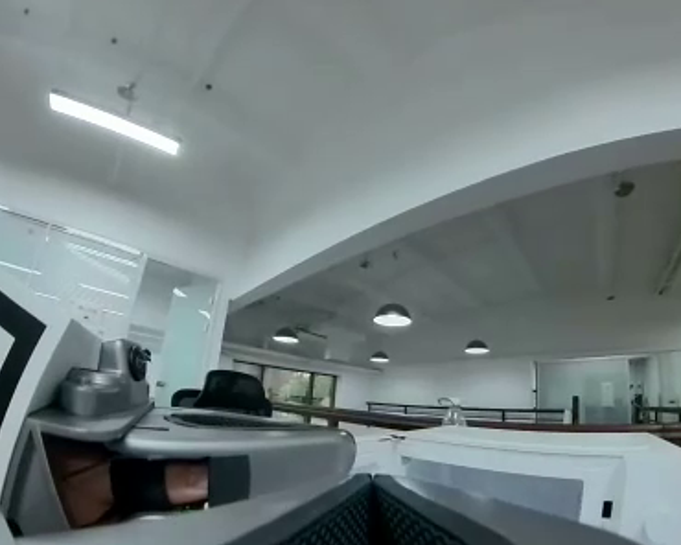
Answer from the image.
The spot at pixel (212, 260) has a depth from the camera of 11 feet.
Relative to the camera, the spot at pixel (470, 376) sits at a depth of 16 feet.
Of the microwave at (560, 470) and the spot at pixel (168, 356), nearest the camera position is the microwave at (560, 470).
